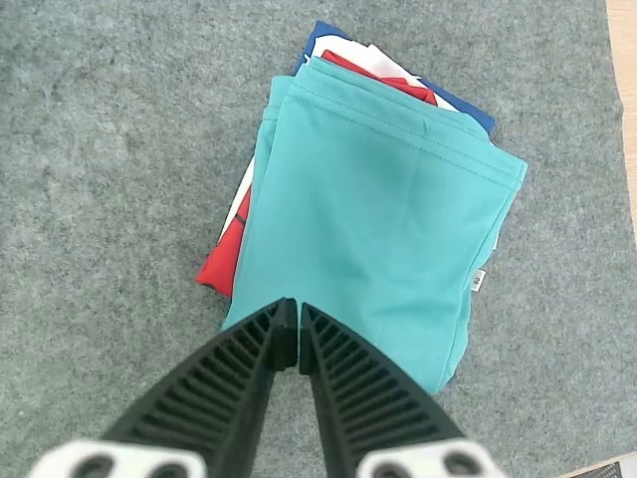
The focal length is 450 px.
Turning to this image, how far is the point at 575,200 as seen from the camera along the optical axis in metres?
0.376

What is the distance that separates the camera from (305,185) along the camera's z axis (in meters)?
0.255

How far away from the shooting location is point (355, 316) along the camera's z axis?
267mm

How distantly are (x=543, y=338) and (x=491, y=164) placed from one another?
0.180 meters

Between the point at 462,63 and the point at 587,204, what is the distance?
0.160m

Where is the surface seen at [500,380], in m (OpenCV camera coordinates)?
(0.134, 0.110, 0.352)

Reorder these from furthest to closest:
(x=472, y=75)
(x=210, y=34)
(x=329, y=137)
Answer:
(x=472, y=75) > (x=210, y=34) > (x=329, y=137)

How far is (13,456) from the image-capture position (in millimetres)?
258

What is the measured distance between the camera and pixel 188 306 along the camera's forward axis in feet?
0.948

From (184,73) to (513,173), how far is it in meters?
0.214

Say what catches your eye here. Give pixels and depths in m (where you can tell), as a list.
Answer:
- teal shirt (383, 213): 0.261 m
- bare wooden strip (629, 83)

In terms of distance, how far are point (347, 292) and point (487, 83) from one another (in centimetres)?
21.0

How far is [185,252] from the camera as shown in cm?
29.0

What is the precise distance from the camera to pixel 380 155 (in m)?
0.257

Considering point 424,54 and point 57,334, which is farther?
point 424,54

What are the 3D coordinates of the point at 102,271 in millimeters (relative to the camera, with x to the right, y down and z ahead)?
(-139, 19, 276)

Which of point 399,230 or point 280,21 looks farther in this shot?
point 280,21

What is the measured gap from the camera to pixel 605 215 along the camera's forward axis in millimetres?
384
